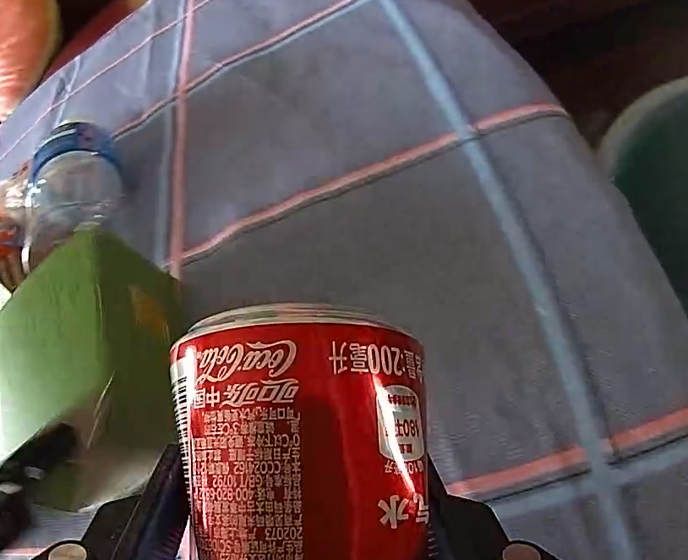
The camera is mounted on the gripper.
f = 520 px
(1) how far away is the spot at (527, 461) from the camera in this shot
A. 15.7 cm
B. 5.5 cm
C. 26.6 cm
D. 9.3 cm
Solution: A
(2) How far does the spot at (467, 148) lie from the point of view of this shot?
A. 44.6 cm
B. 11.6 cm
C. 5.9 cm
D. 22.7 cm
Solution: D
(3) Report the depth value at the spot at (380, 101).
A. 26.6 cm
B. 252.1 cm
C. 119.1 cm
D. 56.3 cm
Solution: A
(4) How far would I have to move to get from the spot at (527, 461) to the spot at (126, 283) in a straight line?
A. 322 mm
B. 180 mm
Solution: B
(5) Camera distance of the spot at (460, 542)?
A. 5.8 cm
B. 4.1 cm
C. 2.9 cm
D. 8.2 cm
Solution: D
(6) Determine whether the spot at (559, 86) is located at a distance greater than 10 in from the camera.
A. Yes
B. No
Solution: A
